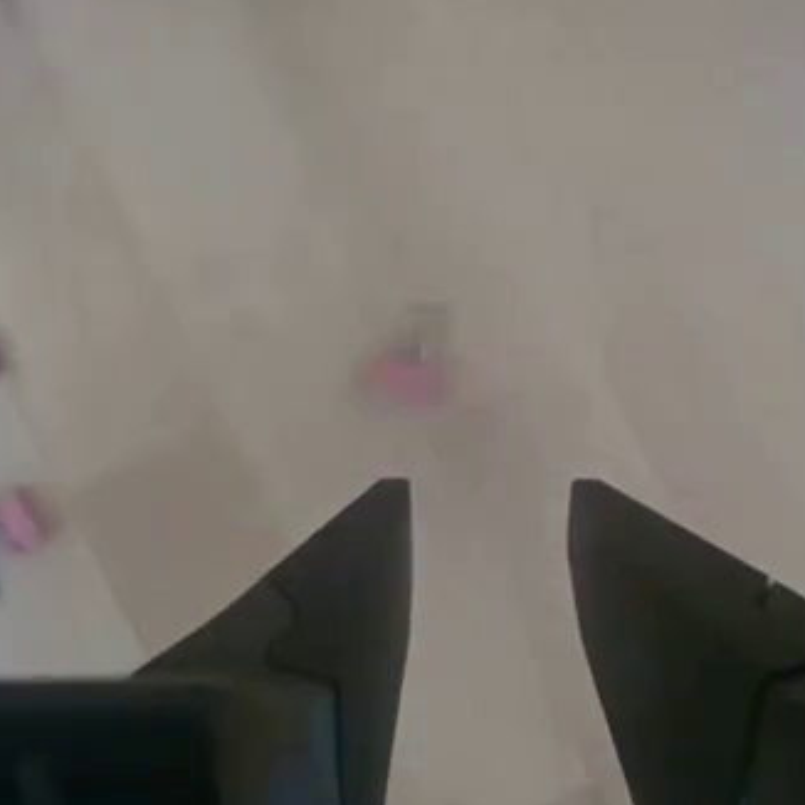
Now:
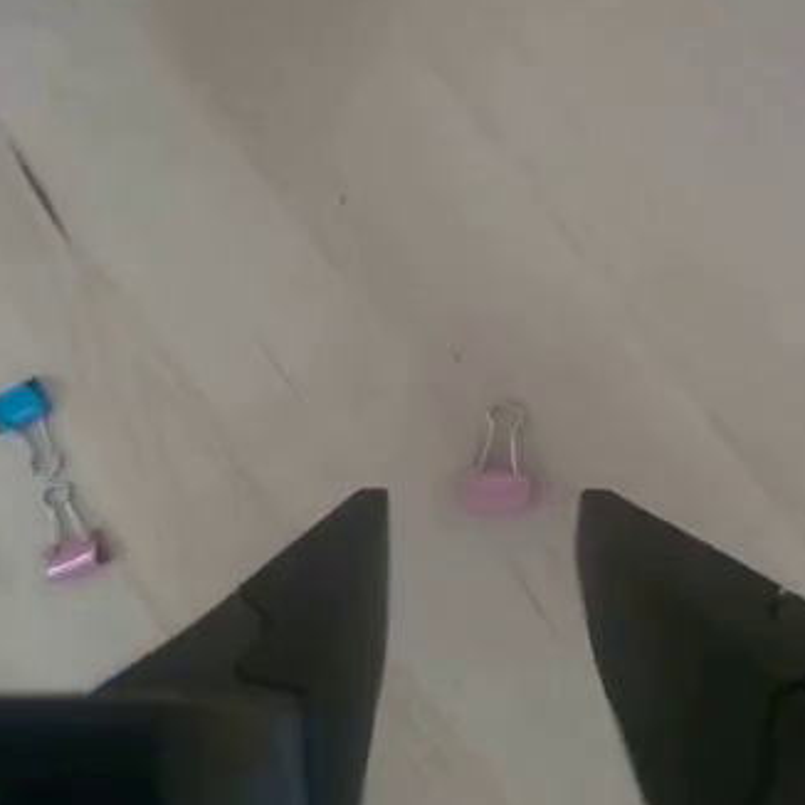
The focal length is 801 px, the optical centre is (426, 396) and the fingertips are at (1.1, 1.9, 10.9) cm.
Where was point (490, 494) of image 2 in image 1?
[401, 382]
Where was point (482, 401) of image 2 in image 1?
[408, 296]
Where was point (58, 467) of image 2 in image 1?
out of view
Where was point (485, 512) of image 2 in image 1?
[393, 397]
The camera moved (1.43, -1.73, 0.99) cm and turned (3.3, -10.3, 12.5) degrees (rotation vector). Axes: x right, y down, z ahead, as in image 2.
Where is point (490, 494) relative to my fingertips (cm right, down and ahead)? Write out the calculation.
Match in image 1: (401, 382)
Lens distortion: small
Corrected for the turn = (401, 382) rotated by (-3.3, 10.3, -12.5) degrees = (547, 418)
Disparity in y = 418 - 494 = -76 px
Pixels from centre = 418 - 396 = 22 px
Depth = (focal length × move down - pixels from centre × move ahead) / disparity = (801 × (-1.73) - 22 × 0.99) / (-76) = (-1385.73 - 21.78) / (-76) = -1407.51 / (-76) = 18.5 cm
Right of the camera = (x - centre x) × depth / focal length = (490 - 426) × 18.5 / 801 = 1.5 cm
Down from the camera = (y - centre y) × depth / focal length = (494 - 396) × 18.5 / 801 = 2.3 cm
From the fingertips = (right, down, depth) - fingertips = (1.5, 2.3, 18.5) - (1.1, 1.9, 10.9) = (0.4, 0.4, 7.6) cm
Is that point where the fingertips would close? no
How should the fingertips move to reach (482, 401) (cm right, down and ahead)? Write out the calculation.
Match in image 1: (408, 296)
Lens distortion: small
Corrected for the turn = (408, 296) rotated by (-3.3, 10.3, -12.5) degrees = (535, 332)
Disparity in y = 332 - 401 = -69 px
Pixels from centre = 332 - 396 = -64 px
Depth = (focal length × move down - pixels from centre × move ahead) / disparity = (801 × (-1.73) - (-64) × 0.99) / (-69) = (-1385.73 - (-63.36)) / (-69) = -1322.37 / (-69) = 19.2 cm
Right of the camera = (x - centre x) × depth / focal length = (482 - 426) × 19.2 / 801 = 1.3 cm
Down from the camera = (y - centre y) × depth / focal length = (401 - 396) × 19.2 / 801 = 0.1 cm
From the fingertips = (right, down, depth) - fingertips = (1.3, 0.1, 19.2) - (1.1, 1.9, 10.9) = (0.2, -1.8, 8.3) cm
Is that point where the fingertips would close? no
